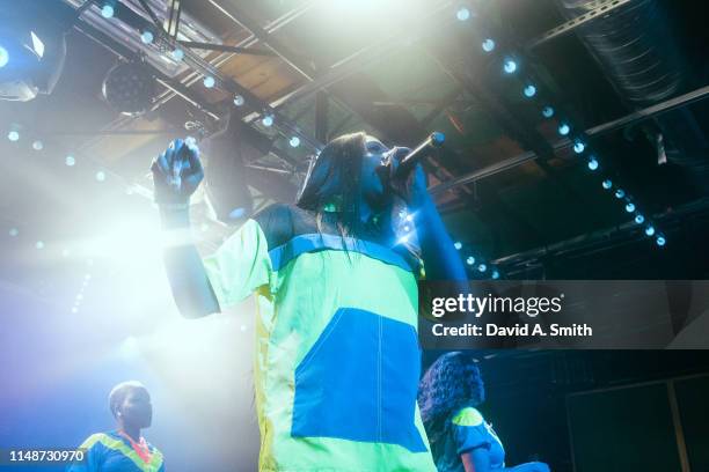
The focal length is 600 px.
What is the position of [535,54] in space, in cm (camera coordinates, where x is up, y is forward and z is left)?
(162, 532, -162)

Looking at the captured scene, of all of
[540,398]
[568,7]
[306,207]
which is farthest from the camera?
[540,398]

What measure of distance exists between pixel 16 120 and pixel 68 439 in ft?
12.5

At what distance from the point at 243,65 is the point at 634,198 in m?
4.26

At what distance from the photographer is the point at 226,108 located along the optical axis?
5590mm

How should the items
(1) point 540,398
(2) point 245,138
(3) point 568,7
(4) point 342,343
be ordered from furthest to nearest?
1. (1) point 540,398
2. (2) point 245,138
3. (3) point 568,7
4. (4) point 342,343

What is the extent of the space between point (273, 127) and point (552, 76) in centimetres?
271

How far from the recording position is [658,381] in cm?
787

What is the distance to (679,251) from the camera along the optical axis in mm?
7082

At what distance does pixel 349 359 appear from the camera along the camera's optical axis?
3.46 ft

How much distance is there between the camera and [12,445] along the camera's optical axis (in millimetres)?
6598

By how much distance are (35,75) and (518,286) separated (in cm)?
598

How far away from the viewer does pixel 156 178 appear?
3.51 ft

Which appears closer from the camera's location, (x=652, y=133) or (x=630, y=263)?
(x=652, y=133)

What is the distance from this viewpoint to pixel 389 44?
4.67 meters

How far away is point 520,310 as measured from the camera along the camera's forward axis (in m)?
7.82

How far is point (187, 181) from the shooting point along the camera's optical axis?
1.07 metres

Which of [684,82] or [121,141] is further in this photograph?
[121,141]

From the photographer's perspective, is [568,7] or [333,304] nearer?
[333,304]

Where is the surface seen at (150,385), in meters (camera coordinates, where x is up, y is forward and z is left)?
(-2.15, 8.52, 2.93)

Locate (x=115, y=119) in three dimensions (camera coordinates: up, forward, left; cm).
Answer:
(121, 619, 249)

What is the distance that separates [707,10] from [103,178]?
19.0ft

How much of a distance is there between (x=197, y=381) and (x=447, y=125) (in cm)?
554
